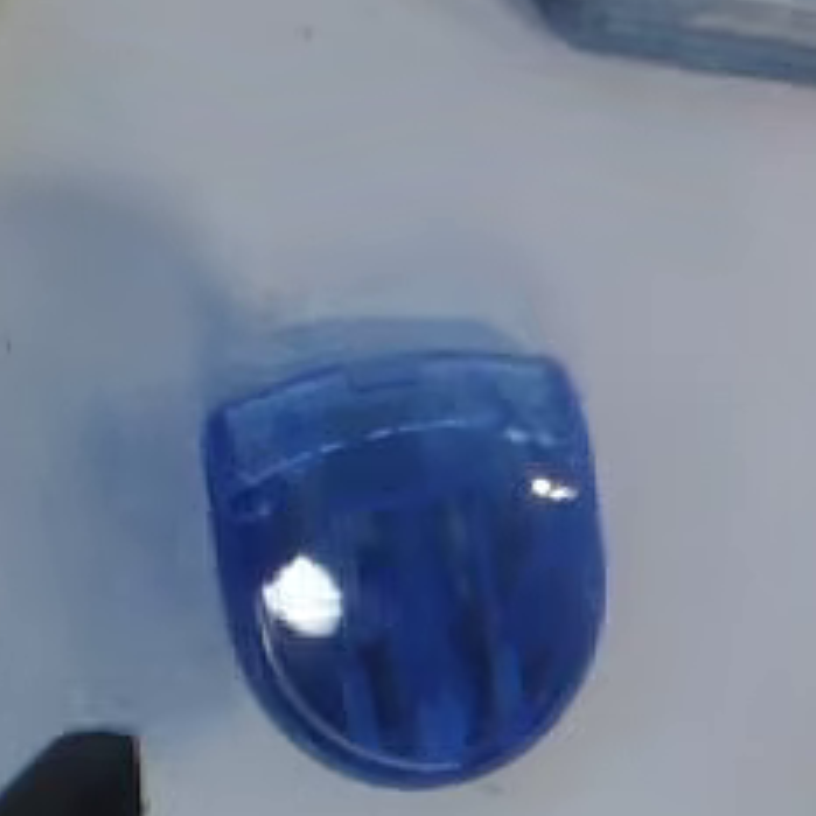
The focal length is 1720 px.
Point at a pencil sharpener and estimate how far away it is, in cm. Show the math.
Pixel: (404, 544)
Edges: (379, 320), (438, 786)
Apparent size = sqrt((438 - 379)**2 + (786 - 320)**2) = 470 px
Physical size ~ 4.6 cm
Distance from the camera = focal length * physical size / apparent size = 1720 * 4.6 / 470 = 16.8 cm
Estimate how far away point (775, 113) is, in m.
0.170
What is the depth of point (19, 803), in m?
0.105
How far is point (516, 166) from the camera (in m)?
0.168
